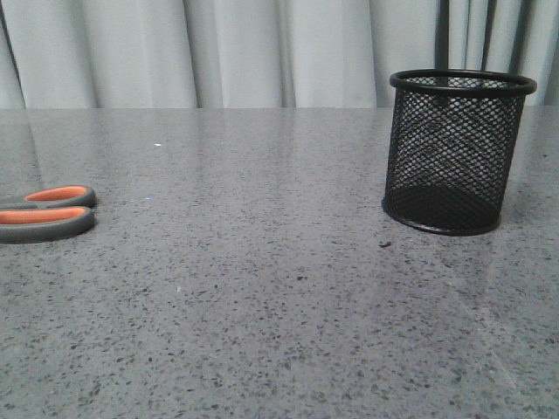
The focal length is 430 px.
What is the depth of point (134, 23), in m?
0.670
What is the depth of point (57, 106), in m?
0.669
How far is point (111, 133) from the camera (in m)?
0.724
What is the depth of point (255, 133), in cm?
69.1
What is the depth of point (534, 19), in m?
0.654
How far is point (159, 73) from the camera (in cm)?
65.0
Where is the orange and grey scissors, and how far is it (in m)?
(56, 213), 0.302 m
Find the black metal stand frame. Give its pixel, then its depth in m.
(522, 33), 0.707 m
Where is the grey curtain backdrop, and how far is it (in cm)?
(76, 53), 64.3 cm
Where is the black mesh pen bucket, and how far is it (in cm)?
(454, 132), 26.2 cm
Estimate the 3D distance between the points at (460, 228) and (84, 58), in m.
0.607
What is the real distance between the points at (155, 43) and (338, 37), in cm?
26.8
